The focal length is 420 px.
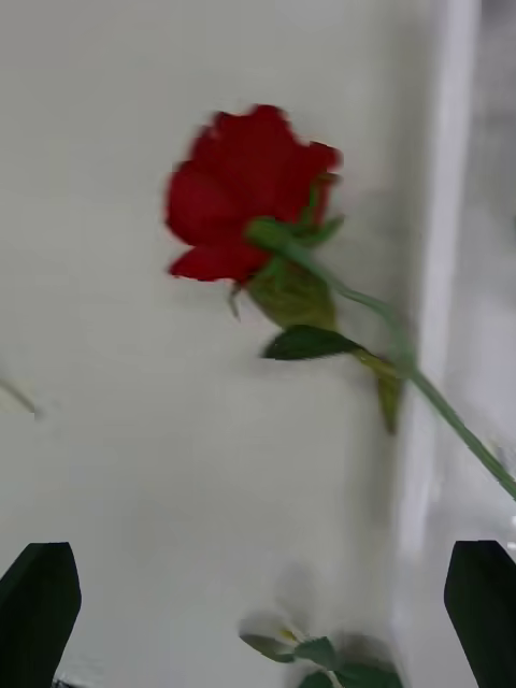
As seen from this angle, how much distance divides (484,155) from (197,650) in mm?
388

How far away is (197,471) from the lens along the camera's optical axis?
29.8 centimetres

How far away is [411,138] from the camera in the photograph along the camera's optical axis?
219mm

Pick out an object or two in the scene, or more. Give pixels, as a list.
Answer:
- red flower (242, 199)

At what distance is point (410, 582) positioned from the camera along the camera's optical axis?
0.745ft

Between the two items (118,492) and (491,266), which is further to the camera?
(118,492)

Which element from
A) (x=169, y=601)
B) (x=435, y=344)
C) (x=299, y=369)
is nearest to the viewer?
(x=435, y=344)

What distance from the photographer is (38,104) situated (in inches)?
11.36

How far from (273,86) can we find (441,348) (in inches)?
6.73

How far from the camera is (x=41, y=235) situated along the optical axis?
30.7cm

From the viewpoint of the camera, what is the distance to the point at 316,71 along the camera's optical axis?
0.228m

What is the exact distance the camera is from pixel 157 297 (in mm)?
284

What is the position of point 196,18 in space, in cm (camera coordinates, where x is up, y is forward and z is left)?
(19.1, 24.4, 3.3)

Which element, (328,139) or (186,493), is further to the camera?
(186,493)

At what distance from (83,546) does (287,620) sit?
175 mm

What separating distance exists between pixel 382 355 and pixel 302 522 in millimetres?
124

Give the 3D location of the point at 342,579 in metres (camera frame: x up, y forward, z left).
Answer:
(-0.154, 0.276, -0.059)

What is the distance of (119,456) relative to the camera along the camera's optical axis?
1.043ft
